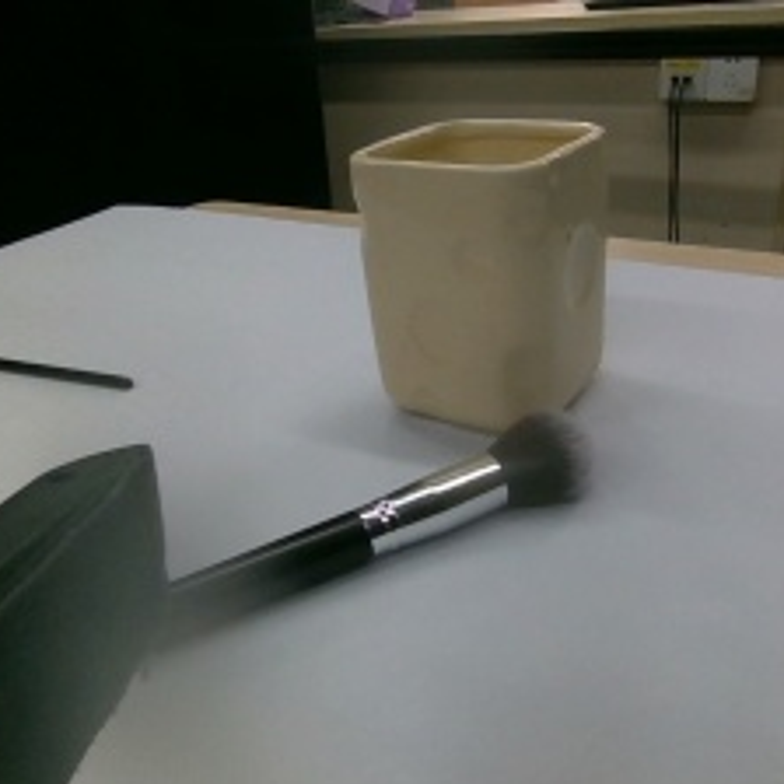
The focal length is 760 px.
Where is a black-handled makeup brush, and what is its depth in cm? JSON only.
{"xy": [530, 470], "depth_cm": 26.0}
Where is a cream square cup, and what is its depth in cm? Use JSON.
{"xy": [477, 190], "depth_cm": 25.5}
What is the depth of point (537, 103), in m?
1.514
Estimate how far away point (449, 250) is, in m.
0.270
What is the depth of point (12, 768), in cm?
6.1
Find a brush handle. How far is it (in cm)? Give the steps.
Pixel: (292, 565)
Edges: (255, 548), (276, 600)
Size in the image = sqrt((276 - 255)^2 + (600 - 548)^2) = 56 px
Actual size: about 1.7 cm
Depth = focal length * actual size / size in the image = 760 * 1.7 / 56 = 23.1 cm
